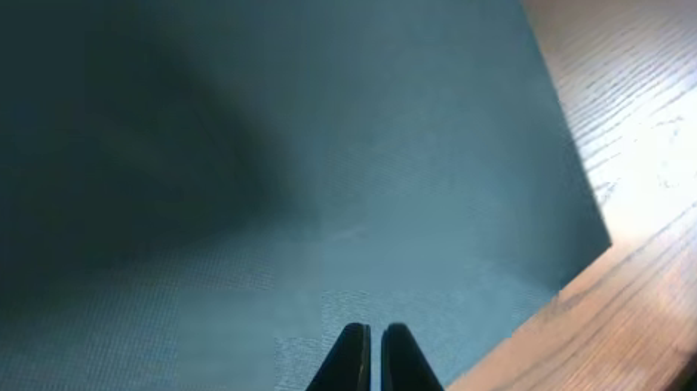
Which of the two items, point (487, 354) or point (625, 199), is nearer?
point (487, 354)

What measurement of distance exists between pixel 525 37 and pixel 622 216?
158 mm

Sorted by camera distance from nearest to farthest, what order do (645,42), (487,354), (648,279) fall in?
(487,354), (645,42), (648,279)

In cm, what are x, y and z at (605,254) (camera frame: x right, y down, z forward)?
(18.7, 4.3, 34.1)

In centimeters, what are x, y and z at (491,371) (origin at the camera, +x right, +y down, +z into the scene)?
(9.0, 11.0, 30.0)

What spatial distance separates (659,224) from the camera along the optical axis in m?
0.368

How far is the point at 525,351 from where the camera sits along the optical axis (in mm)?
313

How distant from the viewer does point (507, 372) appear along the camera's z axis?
30.7 cm

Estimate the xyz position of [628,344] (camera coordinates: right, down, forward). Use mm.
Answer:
(217, 115, 364)

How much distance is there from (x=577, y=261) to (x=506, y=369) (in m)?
0.089

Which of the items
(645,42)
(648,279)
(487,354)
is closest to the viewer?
(487,354)

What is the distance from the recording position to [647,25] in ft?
1.119

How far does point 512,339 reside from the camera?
1.006 feet

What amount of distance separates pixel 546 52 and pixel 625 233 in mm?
154

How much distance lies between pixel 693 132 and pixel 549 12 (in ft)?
0.619

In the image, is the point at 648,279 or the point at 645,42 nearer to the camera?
the point at 645,42

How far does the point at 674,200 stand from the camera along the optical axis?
37.5cm

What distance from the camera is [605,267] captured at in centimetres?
34.2

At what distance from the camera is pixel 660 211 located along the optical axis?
36.8 centimetres

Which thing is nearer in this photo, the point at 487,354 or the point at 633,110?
the point at 487,354

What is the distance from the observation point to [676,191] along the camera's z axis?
37.5 cm

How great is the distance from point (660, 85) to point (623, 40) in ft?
0.183

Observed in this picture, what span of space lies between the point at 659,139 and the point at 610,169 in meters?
0.063
